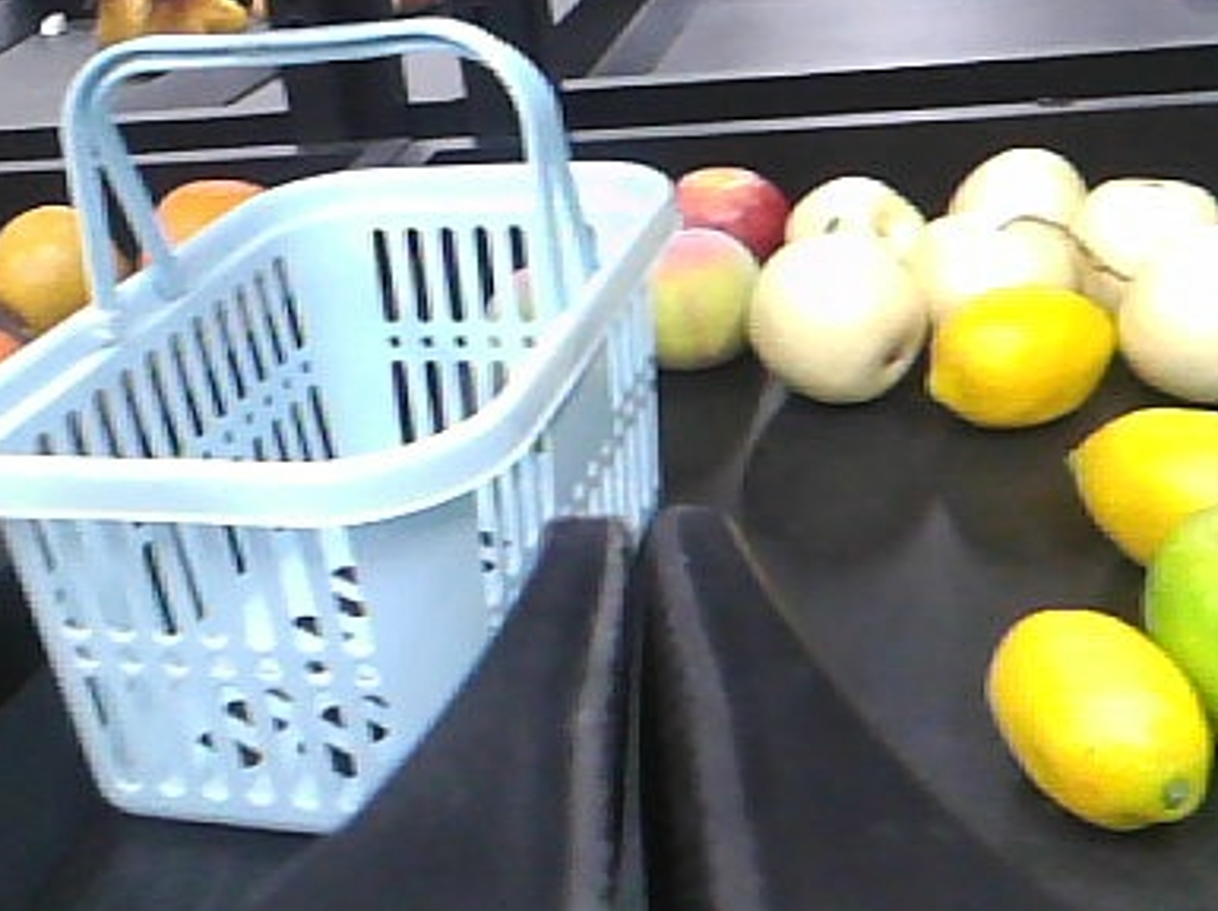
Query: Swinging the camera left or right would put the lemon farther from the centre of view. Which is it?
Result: left
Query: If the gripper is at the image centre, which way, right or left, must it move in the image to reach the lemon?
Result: right
